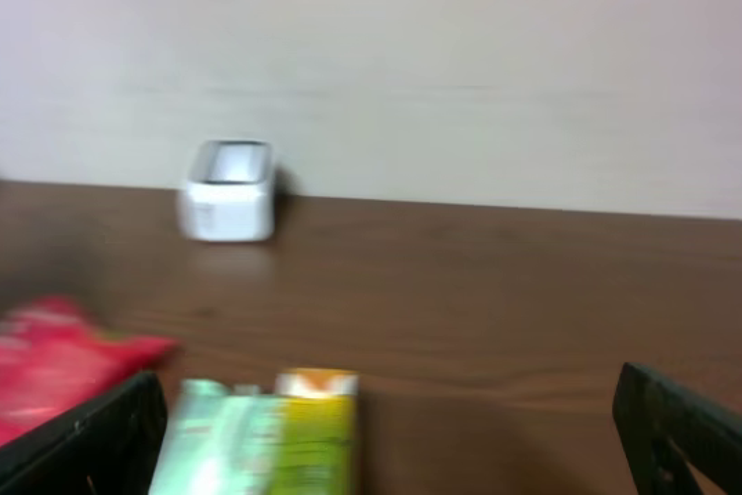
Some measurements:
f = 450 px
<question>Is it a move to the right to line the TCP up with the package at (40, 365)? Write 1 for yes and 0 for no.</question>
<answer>0</answer>
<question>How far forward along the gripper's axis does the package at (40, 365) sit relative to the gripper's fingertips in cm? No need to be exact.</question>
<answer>15</answer>
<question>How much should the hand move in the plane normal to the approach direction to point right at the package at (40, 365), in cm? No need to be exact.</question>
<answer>22 left, then 12 down</answer>
